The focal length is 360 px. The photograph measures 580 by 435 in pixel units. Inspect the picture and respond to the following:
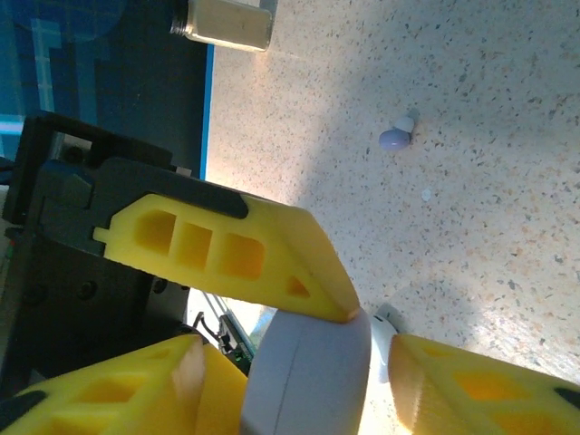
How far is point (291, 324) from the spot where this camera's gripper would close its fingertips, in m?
0.017

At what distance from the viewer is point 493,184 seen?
0.191 meters

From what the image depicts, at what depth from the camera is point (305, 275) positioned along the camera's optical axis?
8.3cm

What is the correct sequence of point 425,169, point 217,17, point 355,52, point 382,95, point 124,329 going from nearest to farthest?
point 124,329 → point 425,169 → point 382,95 → point 355,52 → point 217,17

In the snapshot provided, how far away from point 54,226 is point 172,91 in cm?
58.9

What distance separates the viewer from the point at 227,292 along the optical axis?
8.5 cm

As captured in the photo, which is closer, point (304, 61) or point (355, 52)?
point (355, 52)

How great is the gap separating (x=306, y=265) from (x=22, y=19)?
2.042ft

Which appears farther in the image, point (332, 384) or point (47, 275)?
point (47, 275)

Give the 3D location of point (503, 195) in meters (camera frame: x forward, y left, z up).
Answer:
(0.186, -0.112, 0.014)

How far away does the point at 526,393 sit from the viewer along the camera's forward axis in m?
0.061

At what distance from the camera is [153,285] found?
131 mm

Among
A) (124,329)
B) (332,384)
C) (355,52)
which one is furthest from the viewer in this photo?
(355,52)

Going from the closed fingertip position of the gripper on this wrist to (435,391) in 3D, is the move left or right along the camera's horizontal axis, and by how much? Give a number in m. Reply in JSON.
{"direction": "right", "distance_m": 0.025}

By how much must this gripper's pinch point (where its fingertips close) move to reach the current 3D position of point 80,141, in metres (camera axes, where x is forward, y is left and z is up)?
(0.014, 0.065, 0.059)

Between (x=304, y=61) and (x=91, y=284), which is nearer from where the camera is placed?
(x=91, y=284)

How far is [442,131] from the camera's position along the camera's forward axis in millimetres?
216

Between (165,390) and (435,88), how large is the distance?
0.723ft

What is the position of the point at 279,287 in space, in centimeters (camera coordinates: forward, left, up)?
(8.4, 0.3, -1.6)

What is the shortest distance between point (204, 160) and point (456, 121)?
0.538 meters

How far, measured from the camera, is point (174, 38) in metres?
0.586

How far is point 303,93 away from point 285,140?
0.180ft

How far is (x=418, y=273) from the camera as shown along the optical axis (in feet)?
0.779

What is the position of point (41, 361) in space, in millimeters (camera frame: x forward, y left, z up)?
(104, 74, -41)

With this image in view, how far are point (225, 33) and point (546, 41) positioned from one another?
0.990 feet

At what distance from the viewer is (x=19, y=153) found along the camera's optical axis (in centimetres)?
10.0

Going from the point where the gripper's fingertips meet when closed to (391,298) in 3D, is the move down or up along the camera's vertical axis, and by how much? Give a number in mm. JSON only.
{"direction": "down", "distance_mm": 22}
